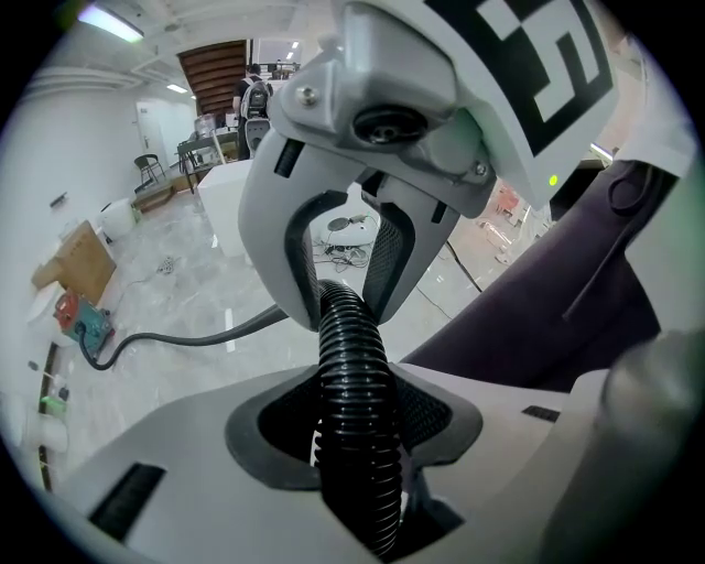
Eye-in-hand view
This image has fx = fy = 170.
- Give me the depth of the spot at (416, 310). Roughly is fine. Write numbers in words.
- One thousand one hundred twenty-six millimetres.
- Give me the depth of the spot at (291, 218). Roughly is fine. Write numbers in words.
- Ninety-two millimetres.
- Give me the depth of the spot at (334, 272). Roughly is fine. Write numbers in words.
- One thousand two hundred three millimetres.
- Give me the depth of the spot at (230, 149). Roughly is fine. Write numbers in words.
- Two thousand one hundred eighty-six millimetres.
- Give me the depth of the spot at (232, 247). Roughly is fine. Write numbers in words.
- One thousand one hundred thirty-five millimetres.
